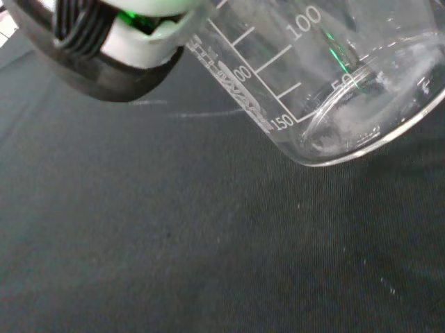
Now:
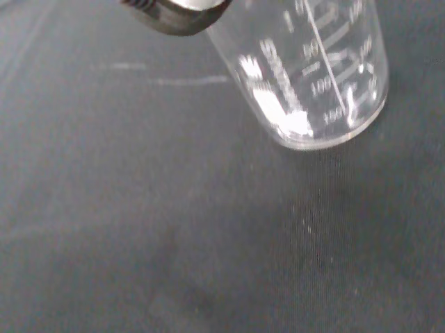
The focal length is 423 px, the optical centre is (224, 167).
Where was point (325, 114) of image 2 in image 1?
moved
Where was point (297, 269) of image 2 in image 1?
out of view
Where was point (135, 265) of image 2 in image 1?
out of view
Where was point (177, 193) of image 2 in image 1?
[202, 240]
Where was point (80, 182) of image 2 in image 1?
[84, 230]
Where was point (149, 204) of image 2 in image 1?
[166, 254]
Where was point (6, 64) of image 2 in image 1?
[21, 110]
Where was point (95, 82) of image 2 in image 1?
[111, 121]
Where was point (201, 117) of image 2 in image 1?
[231, 150]
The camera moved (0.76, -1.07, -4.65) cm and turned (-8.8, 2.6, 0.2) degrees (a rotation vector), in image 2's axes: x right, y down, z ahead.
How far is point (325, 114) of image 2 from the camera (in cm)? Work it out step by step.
Same point in image 1: it moved, so can't triangulate
Estimated depth ≈ 19.0 cm
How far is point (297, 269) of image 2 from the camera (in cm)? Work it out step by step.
Same point in image 1: out of view, so can't triangulate
Estimated depth ≈ 17.3 cm
